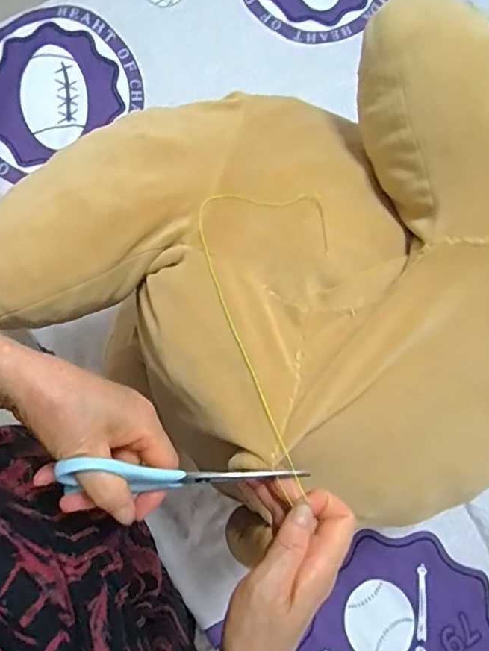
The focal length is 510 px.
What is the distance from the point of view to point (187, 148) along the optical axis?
0.426m

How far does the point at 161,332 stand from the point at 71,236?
0.104 meters

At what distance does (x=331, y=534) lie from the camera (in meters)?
0.323

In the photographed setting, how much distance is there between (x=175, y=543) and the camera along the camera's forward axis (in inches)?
29.87

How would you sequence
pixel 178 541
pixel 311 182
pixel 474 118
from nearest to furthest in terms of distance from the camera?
pixel 474 118 < pixel 311 182 < pixel 178 541

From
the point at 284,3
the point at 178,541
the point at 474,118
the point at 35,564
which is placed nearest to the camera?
the point at 35,564

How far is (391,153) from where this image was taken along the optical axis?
0.422 m

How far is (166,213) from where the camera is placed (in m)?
0.406

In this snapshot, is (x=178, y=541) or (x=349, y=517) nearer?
(x=349, y=517)

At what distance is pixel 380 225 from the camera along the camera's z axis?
427mm

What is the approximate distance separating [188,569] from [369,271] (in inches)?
21.82

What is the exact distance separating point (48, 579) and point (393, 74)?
0.437m

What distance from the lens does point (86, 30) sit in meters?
0.957

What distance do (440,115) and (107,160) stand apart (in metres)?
0.265

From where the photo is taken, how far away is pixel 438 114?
0.388 metres

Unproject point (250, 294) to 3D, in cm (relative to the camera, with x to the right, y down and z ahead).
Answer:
(0.4, -2.3, 38.1)

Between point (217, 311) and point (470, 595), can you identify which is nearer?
point (217, 311)

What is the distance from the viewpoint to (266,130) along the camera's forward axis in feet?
1.486

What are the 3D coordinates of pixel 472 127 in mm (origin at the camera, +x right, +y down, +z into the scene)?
(168, -145, 376)

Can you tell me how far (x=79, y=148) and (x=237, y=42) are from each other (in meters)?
0.710

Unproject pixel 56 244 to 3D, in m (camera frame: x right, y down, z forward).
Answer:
(-0.148, -0.063, 0.399)

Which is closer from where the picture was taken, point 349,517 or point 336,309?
point 349,517

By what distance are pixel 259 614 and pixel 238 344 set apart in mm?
174
